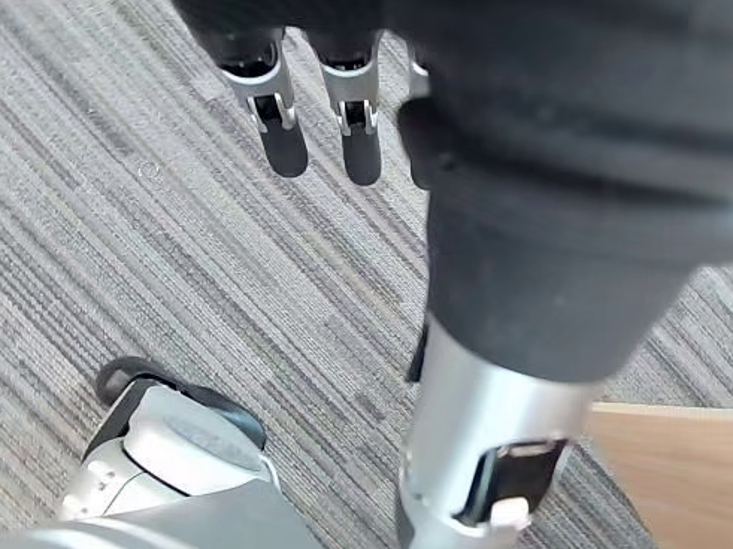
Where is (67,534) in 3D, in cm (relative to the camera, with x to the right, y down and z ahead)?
(-9.9, 8.7, 16.7)

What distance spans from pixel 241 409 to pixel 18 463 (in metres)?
0.208

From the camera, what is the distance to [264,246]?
1.963 feet

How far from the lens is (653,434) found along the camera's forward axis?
0.482m

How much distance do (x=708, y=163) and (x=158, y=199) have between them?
1.983ft

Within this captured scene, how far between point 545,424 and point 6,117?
0.680 m

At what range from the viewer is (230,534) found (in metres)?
0.215

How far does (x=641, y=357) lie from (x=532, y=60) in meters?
0.808

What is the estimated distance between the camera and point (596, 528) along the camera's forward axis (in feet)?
2.050

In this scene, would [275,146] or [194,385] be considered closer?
[275,146]

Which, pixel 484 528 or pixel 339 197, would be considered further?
pixel 339 197

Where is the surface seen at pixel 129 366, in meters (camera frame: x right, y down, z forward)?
(-0.250, 0.097, 0.521)

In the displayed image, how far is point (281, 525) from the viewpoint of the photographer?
0.894 feet

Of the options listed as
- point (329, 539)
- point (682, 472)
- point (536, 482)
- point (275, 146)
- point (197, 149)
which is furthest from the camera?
point (197, 149)

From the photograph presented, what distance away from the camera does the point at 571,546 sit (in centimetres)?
61.0

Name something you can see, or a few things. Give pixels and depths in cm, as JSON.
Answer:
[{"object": "carpet", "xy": [58, 182], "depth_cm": 55.7}, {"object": "light-wood panel", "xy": [730, 497], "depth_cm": 42.7}]

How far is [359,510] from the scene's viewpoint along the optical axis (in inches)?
21.98

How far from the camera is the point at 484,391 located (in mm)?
77
